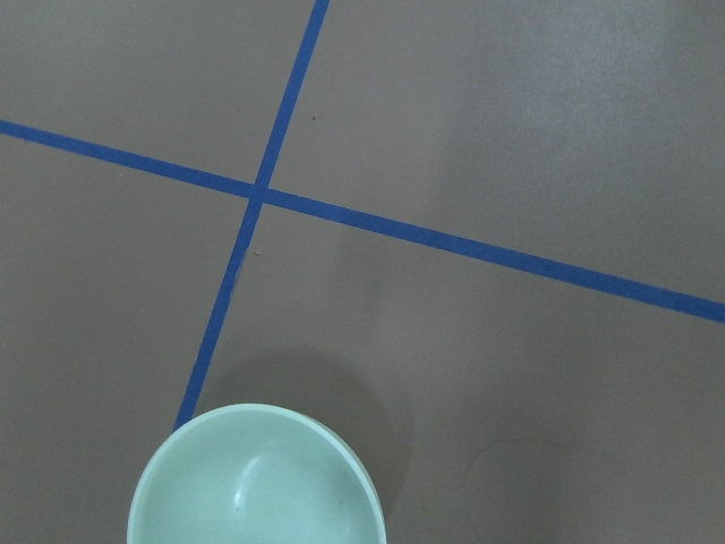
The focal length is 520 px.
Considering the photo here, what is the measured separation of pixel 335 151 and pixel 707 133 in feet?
0.69

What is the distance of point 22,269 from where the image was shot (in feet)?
1.22

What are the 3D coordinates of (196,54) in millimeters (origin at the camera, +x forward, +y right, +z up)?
(362, -115, 149)

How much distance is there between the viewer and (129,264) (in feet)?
1.16

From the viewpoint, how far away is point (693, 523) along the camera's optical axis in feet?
0.87

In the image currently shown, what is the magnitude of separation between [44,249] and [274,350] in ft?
0.62

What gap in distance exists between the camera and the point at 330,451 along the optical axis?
29.0cm

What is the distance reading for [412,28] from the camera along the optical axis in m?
0.33

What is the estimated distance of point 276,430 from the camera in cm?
28.8

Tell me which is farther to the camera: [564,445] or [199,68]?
[199,68]

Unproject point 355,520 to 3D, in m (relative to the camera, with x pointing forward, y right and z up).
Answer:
(0.288, -0.004, -0.138)

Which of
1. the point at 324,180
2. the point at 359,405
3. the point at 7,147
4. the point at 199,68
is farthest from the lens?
the point at 7,147

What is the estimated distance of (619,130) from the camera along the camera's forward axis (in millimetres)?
295

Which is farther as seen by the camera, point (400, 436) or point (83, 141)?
point (83, 141)

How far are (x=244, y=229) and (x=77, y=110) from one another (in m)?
0.16

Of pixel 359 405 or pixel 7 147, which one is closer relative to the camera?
pixel 359 405

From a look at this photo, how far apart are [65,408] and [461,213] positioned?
0.29 metres

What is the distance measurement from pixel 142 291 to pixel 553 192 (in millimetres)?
267

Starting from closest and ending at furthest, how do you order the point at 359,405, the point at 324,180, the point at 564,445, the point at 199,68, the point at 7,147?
the point at 564,445, the point at 359,405, the point at 324,180, the point at 199,68, the point at 7,147

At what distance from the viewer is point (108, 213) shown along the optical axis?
361mm

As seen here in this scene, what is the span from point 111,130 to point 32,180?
2.82 inches

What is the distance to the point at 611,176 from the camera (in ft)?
0.96

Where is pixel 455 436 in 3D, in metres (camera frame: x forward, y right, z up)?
(0.293, 0.052, -0.094)
